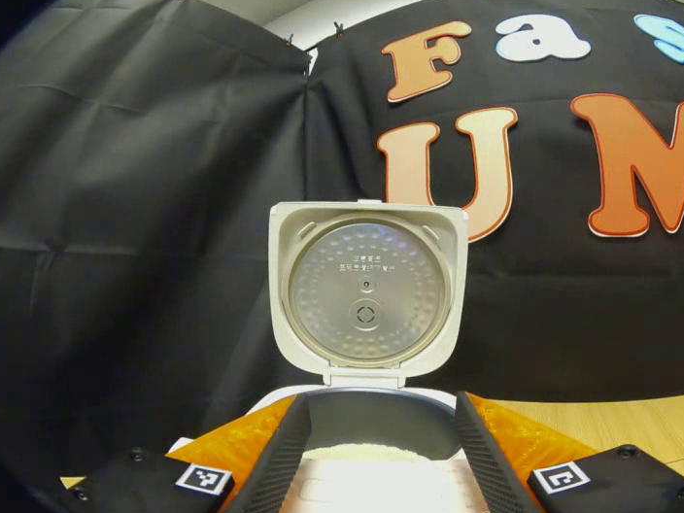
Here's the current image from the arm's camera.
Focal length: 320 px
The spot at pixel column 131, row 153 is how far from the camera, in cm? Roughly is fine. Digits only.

57

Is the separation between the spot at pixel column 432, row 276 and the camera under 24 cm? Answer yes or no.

No

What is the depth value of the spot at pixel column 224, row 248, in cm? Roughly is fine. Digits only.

75

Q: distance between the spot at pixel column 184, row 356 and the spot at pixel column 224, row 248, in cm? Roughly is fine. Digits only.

32

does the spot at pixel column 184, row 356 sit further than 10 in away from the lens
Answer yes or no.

Yes

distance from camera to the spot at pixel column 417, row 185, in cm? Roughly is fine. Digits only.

69

